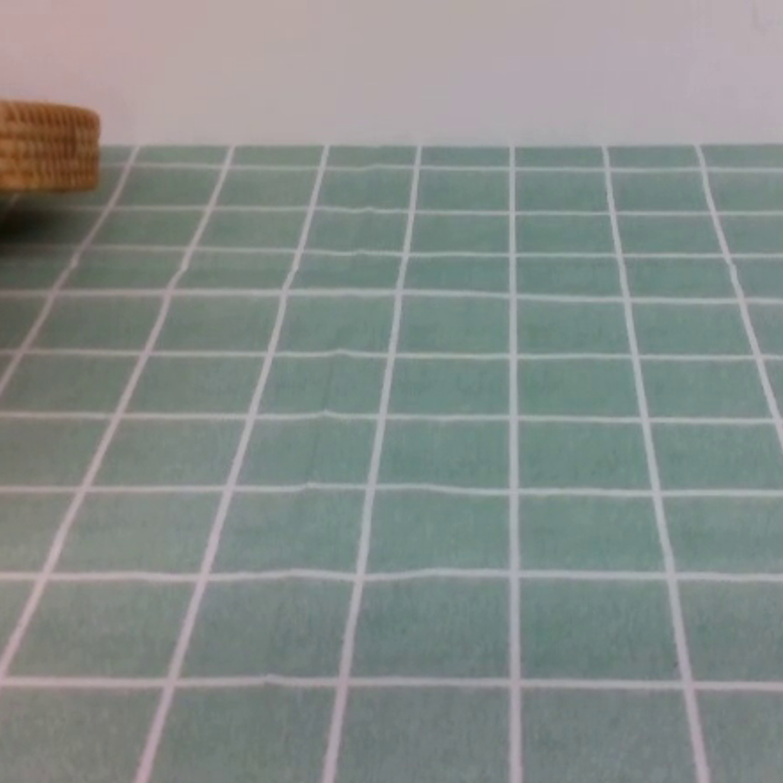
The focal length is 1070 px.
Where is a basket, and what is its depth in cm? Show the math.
Pixel: (2, 146)
Edge pixels: (16, 191), (19, 102)
Span in pixels = √((19 − 16)² + (191 − 102)²) = 89 px
Physical span ≈ 3.2 cm
Depth = focal length × physical span ÷ span in pixels = 1070 × 3.2 ÷ 89 = 38.5 cm
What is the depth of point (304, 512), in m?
0.357
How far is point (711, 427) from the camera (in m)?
0.400
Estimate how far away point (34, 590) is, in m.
0.326
